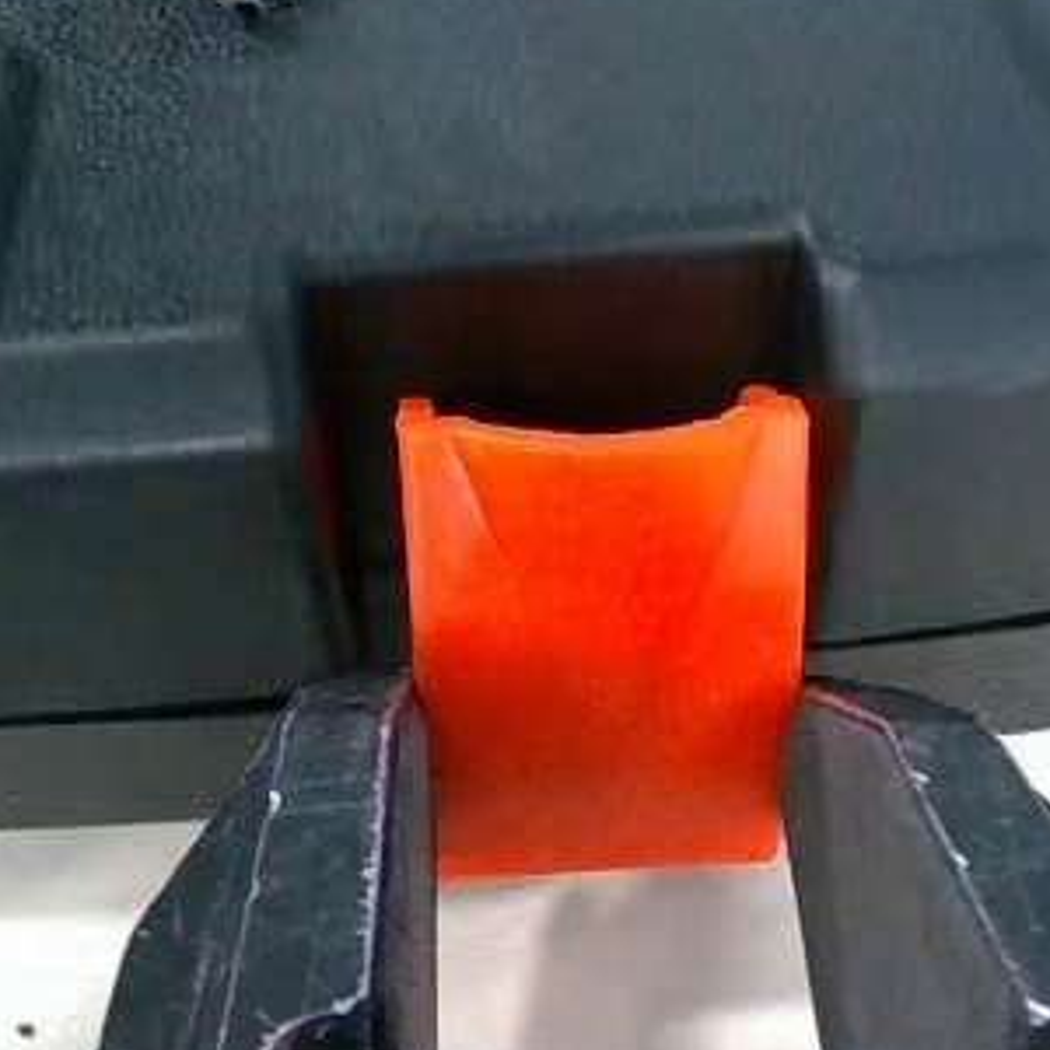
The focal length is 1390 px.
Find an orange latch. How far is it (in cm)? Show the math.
Location: (607, 582)
Endpoints: (413, 639), (801, 627)
Size in the image = sqrt((801 - 413)**2 + (639 - 627)**2) = 388 px
Physical size ~ 2.7 cm
Distance = focal length * physical size / size in the image = 1390 * 2.7 / 388 = 9.7 cm
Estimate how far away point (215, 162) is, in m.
0.096
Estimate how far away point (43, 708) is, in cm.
10.6
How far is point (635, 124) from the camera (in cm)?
9.6
